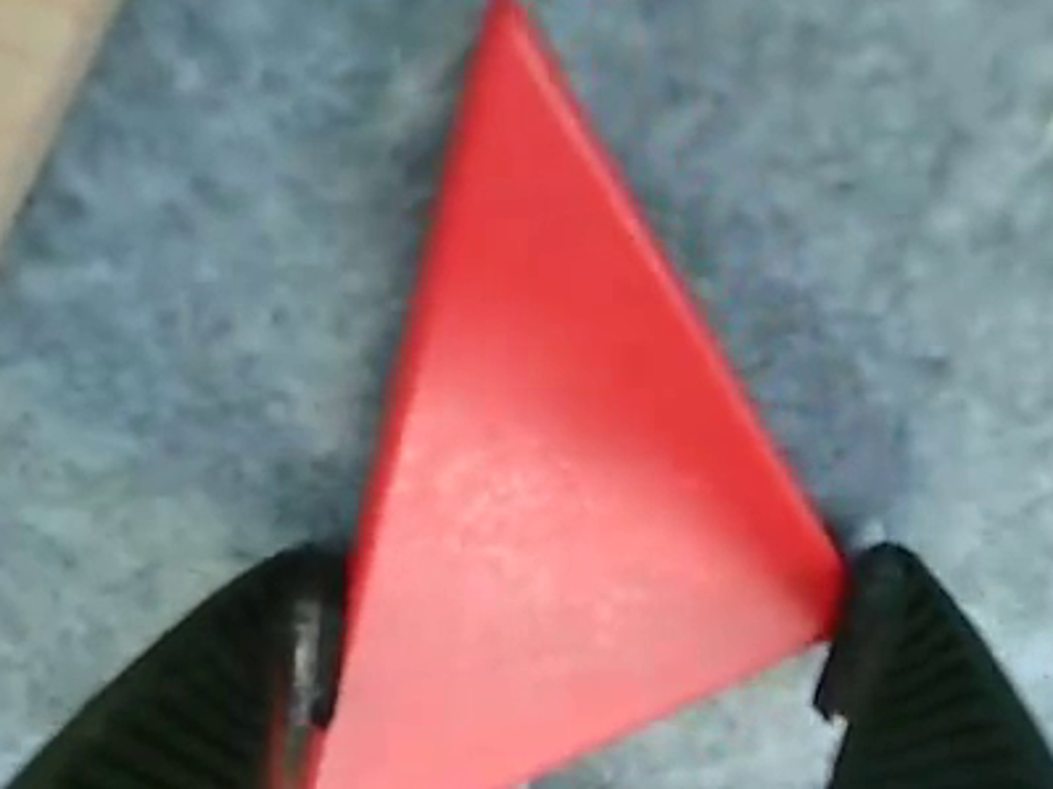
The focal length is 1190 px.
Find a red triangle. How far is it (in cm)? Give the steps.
Location: (595, 544)
Edge pixels: (386, 431), (825, 533)
Size in pixels = sqrt((825 - 386)^2 + (533 - 431)^2) = 451 px
Actual size ≈ 4.1 cm
Distance = focal length * actual size / size in pixels = 1190 * 4.1 / 451 = 10.8 cm
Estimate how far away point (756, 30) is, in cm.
9.5
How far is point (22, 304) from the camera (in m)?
0.108
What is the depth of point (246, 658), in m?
0.099
